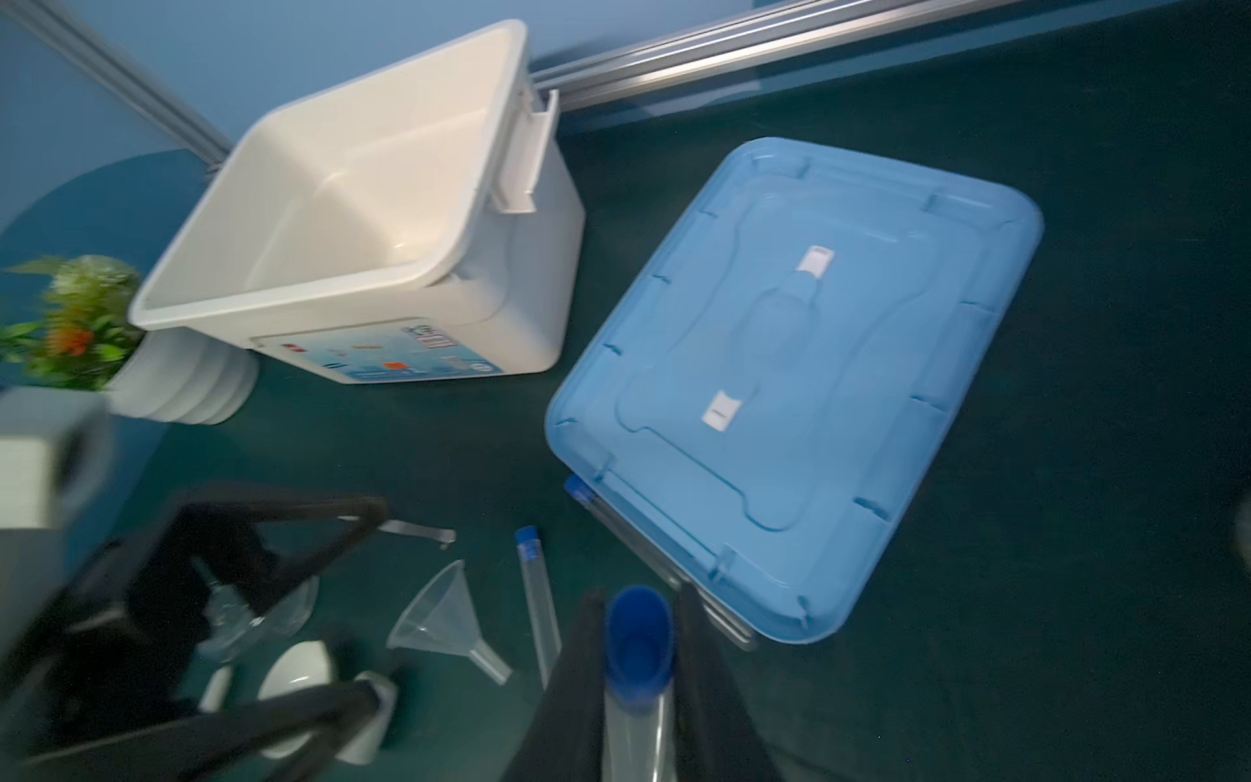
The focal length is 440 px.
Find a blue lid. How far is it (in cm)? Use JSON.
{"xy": [753, 408], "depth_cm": 31.9}
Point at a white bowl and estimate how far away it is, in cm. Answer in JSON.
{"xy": [301, 669], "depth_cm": 33.5}
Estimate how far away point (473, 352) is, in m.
0.36
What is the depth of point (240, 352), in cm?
51.9
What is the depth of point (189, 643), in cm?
17.1
